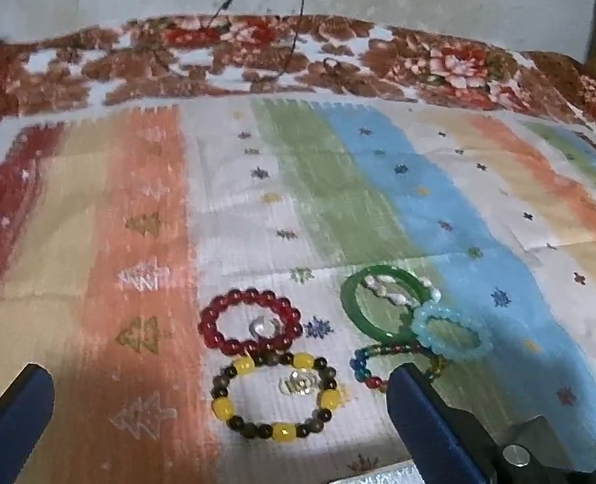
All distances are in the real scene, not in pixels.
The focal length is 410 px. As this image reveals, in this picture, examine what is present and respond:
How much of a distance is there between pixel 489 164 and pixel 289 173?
0.337m

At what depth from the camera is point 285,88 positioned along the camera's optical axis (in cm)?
73.2

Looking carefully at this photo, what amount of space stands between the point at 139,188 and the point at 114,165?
0.223 ft

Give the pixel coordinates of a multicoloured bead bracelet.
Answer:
(387, 365)

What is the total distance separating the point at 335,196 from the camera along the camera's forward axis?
18.23 inches

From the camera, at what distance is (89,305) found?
294 mm

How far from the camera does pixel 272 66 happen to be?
2.672 ft

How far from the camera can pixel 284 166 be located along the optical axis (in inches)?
19.87

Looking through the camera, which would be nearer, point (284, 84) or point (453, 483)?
point (453, 483)

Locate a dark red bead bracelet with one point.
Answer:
(250, 326)

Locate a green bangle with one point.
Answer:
(383, 300)

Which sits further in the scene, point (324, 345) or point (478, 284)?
point (478, 284)

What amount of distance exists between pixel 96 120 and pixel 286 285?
17.48 inches

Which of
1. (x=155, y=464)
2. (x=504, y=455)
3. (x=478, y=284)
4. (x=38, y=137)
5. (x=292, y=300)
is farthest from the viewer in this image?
(x=38, y=137)

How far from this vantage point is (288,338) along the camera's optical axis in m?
0.300

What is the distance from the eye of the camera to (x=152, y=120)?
22.53 inches

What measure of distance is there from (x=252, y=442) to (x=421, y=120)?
636 mm

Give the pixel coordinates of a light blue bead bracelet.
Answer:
(446,331)

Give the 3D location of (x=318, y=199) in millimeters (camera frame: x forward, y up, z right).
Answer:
(456, 47, 24)

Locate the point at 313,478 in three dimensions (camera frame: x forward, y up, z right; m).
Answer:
(0.216, -0.140, 0.015)

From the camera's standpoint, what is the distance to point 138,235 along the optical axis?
14.47 inches
